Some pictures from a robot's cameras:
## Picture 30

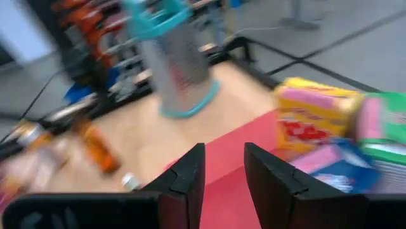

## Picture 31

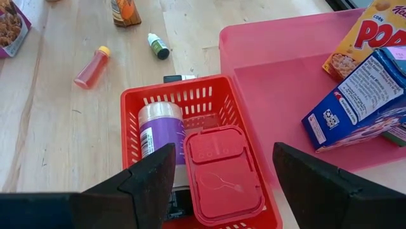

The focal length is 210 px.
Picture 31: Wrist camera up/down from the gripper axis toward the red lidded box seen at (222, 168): Down.
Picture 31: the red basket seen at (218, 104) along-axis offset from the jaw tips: 5.3 inches.
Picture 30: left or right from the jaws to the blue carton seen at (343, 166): Right.
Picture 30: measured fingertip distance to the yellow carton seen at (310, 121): 6.0 inches.
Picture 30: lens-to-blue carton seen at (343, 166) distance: 5.8 inches.
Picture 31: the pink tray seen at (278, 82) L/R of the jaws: Right.
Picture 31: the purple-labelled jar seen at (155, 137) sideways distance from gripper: 2.2 inches to the left.
